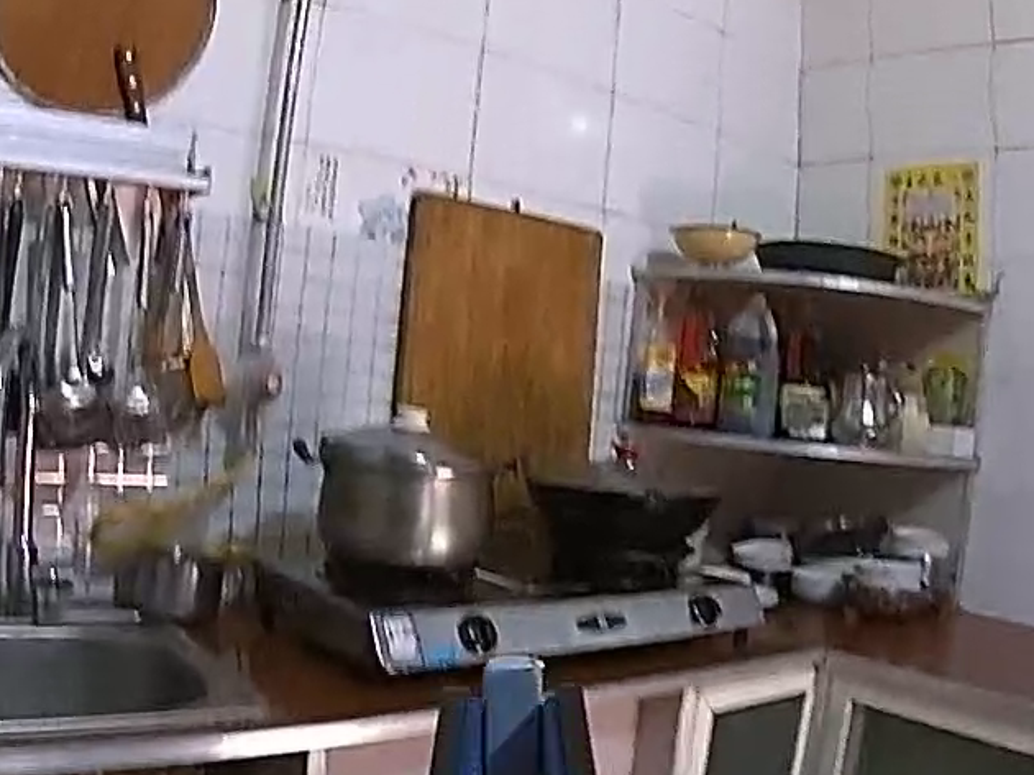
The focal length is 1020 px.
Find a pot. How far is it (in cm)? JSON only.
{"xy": [404, 496], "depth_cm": 130.4}
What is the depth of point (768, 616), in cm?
179.5
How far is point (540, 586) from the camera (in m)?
1.440
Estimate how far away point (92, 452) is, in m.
1.370
